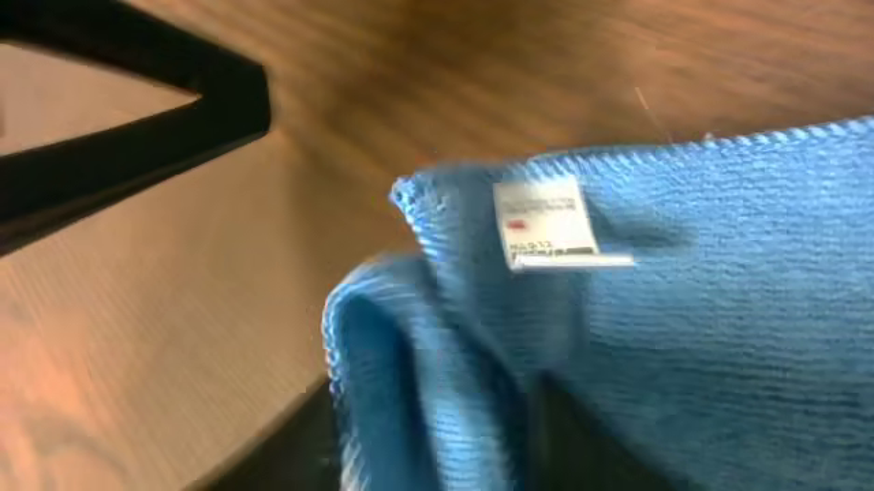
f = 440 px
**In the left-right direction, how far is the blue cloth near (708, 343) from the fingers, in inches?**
3.0 to the right

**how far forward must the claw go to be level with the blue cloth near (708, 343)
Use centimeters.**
2.6

